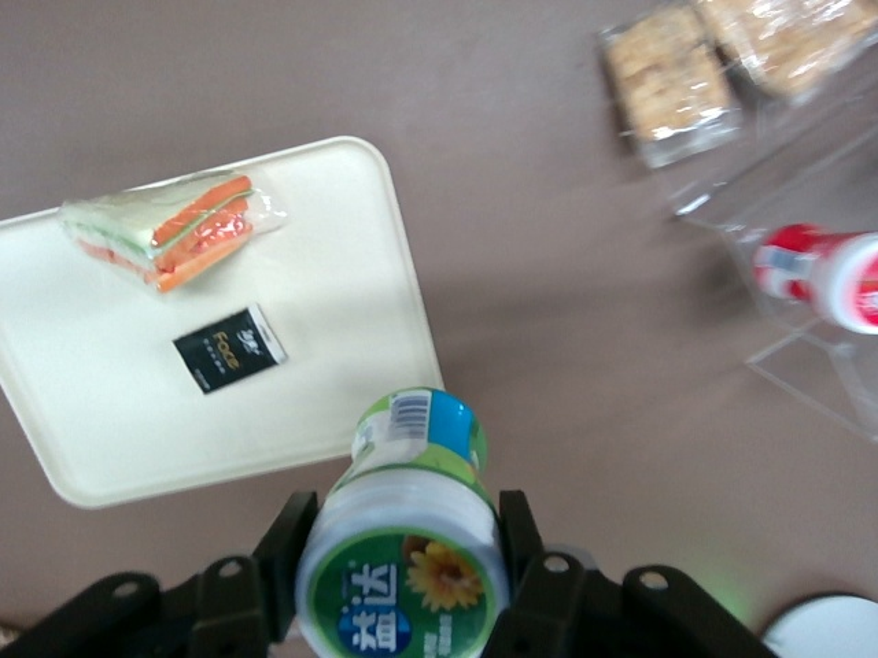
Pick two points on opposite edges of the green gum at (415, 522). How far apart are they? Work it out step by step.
Actual size ≈ 4.4 cm
Opposite edges: (314, 522), (497, 522)
Apparent size = 497 − 314 = 183 px
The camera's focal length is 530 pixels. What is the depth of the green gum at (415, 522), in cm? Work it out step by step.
Depth = focal length × actual size / apparent size = 530 × 4.4 / 183 = 12.7 cm
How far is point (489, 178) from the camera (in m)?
0.429
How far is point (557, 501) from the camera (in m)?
0.512
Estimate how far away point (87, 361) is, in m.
0.469
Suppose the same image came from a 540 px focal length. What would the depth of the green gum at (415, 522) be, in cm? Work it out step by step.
Depth = focal length × actual size / apparent size = 540 × 4.4 / 183 = 13.0 cm
